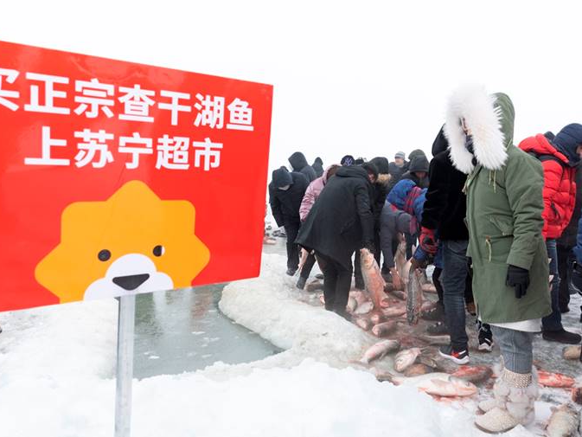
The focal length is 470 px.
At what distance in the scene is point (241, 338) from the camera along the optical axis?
16.4ft

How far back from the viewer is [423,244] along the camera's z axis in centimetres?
443

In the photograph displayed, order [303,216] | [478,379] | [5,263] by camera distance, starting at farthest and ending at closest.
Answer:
[303,216]
[478,379]
[5,263]

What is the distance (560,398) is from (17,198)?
3.71 meters

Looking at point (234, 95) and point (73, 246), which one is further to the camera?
point (234, 95)

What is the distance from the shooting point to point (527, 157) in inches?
110

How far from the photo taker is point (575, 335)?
4.55m

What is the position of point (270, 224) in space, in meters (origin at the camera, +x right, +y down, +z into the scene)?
(-0.64, 0.19, 14.42)

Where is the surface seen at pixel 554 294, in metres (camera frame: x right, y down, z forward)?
(2.52, 0.73, 4.49)

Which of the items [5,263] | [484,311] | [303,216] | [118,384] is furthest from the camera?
[303,216]

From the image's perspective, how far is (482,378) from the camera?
146 inches

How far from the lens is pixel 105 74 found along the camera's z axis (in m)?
1.58

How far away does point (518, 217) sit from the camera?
272 cm

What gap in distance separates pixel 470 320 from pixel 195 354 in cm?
305

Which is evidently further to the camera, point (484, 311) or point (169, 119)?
point (484, 311)

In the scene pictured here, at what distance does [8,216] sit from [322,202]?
4014mm

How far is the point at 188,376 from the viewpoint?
357cm

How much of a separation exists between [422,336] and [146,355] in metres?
2.75

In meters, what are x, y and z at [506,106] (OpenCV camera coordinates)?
(1.34, -0.70, 2.93)

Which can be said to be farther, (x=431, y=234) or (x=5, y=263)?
(x=431, y=234)

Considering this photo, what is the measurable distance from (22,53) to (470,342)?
4.45 m

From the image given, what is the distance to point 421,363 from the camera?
4012 millimetres

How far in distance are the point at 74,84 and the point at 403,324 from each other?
177 inches
